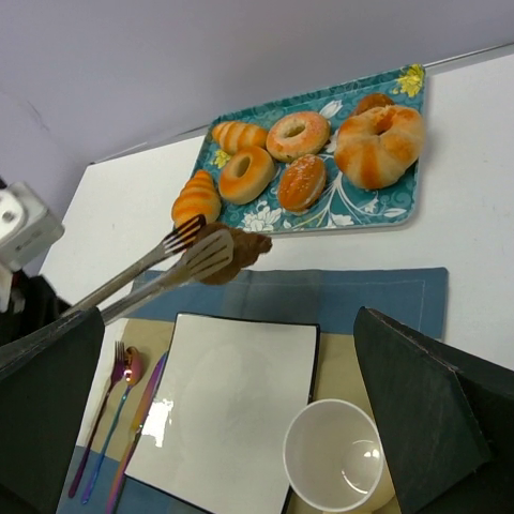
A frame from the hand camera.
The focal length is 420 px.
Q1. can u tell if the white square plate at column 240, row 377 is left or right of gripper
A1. right

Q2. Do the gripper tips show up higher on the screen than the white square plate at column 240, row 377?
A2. Yes.

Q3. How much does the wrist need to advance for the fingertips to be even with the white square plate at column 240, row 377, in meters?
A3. I'd say 0.14 m.

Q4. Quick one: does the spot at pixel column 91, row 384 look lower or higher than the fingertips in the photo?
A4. The spot at pixel column 91, row 384 is lower in the photo.

